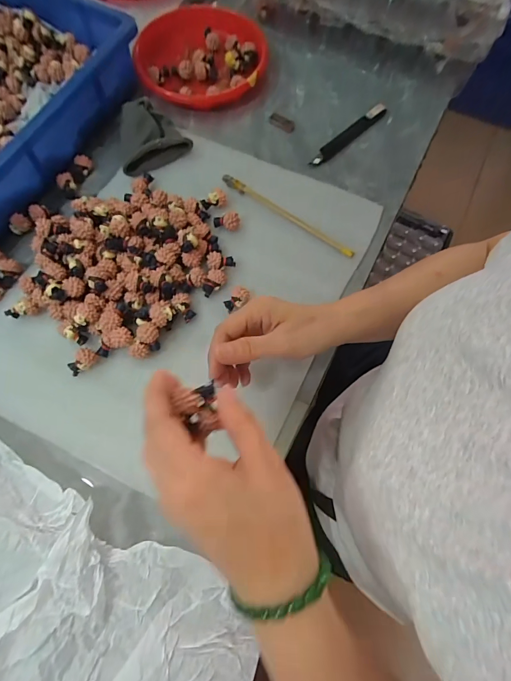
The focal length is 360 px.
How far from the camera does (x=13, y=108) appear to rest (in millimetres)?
477

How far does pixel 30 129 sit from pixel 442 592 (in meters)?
0.526

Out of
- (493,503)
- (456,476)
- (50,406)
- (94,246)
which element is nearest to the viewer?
(493,503)

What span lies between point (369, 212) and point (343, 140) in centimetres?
11.4

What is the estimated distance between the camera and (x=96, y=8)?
46.3 cm

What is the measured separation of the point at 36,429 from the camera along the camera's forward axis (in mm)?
348

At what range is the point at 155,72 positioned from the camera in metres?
0.515

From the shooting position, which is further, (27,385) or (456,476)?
(27,385)

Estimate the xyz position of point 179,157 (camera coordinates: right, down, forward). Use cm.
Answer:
(-9.8, -23.2, 47.1)

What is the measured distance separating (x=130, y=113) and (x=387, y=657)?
2.166ft

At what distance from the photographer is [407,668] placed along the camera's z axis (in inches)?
13.34

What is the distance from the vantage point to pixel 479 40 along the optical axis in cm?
48.9

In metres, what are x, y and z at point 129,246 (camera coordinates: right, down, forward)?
(-0.134, -0.099, 0.388)

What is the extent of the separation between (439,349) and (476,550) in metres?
0.129

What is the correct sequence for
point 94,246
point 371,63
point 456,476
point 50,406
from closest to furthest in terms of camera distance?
point 456,476 → point 50,406 → point 94,246 → point 371,63

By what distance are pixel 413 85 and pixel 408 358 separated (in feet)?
1.529

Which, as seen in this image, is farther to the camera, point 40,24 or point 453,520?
point 40,24

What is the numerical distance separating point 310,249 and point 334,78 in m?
0.290

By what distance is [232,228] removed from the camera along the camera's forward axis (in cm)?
42.5

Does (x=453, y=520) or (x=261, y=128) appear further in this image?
(x=261, y=128)

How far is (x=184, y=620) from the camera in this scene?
0.255 meters

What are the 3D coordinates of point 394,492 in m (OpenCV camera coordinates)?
(0.082, 0.091, 0.214)

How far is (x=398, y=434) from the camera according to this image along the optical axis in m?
0.240
